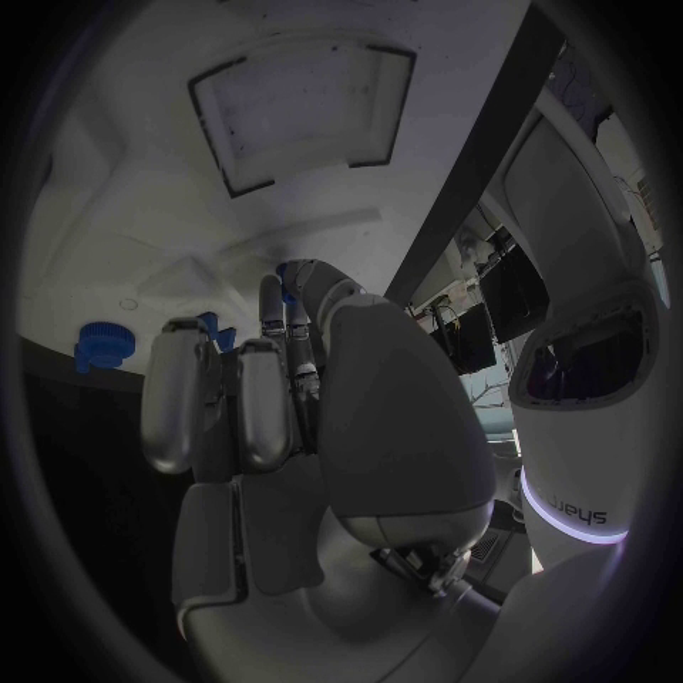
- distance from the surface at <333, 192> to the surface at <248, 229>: 0.05 m
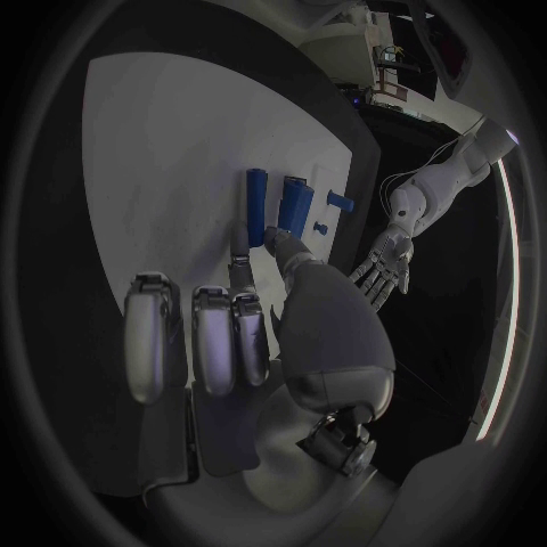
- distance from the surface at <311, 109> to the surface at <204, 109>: 0.14 m
